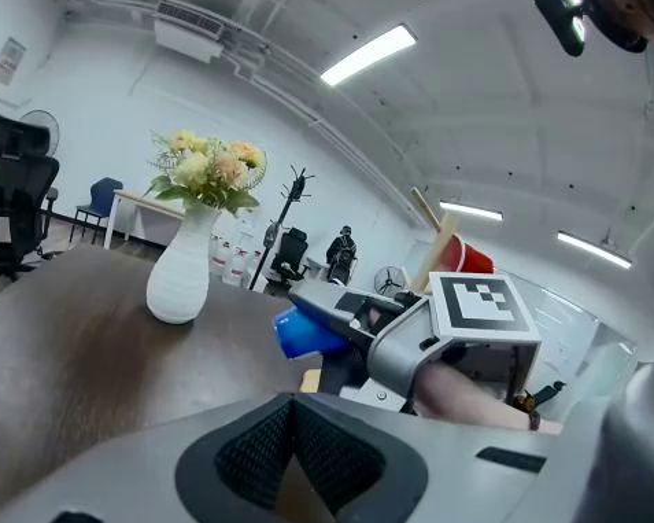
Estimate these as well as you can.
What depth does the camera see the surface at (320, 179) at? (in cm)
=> Roughly 365.6 cm from the viewpoint.
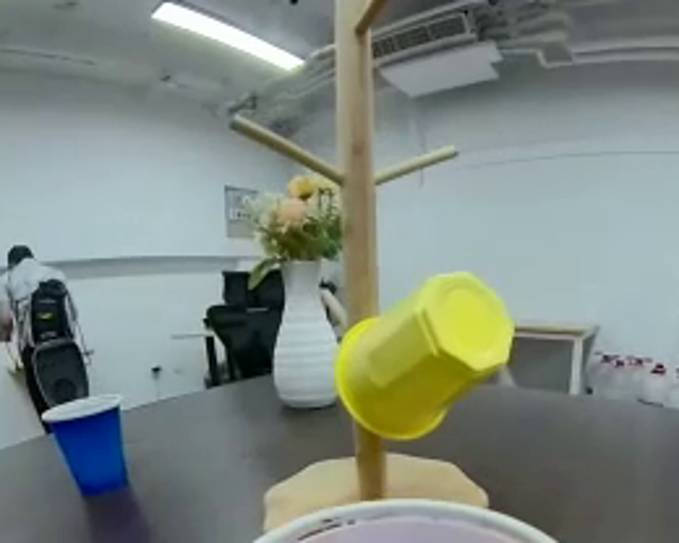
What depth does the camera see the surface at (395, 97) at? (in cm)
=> Roughly 416.6 cm from the viewpoint.
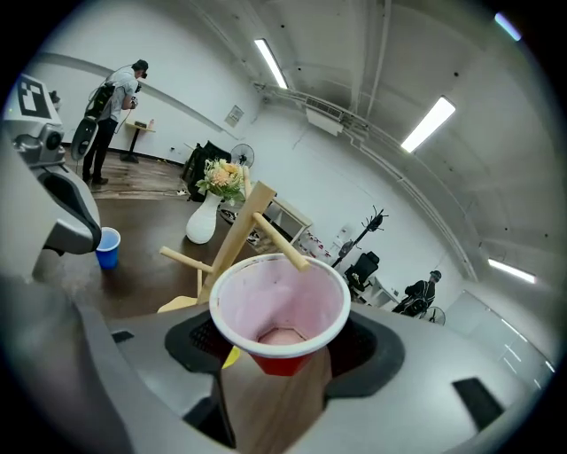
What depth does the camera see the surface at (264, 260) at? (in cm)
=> Roughly 9.3 cm from the viewpoint.
